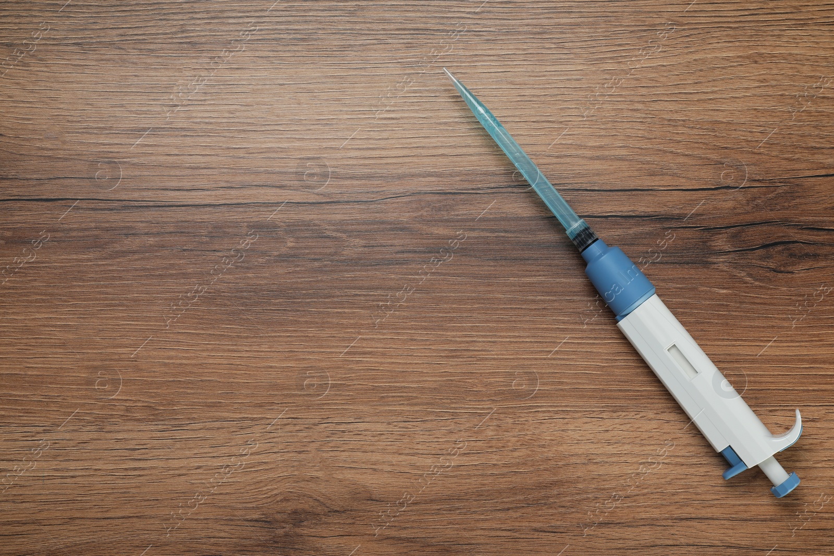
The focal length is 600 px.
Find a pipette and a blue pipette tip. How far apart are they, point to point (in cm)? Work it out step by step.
Pipette: at (660, 334), depth ≈ 22.0 cm
Blue pipette tip: at (528, 169), depth ≈ 23.1 cm
Difference across the image ≈ 7.7 cm
Depth difference = 23.1 - 22.0 = 1.1 cm
Total distance = √(difference across the image² + depth difference²) = √(7.7² + 1.1²) = 7.8 cm
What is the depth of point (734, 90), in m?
0.245
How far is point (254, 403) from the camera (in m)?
0.234
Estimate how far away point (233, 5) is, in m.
0.244
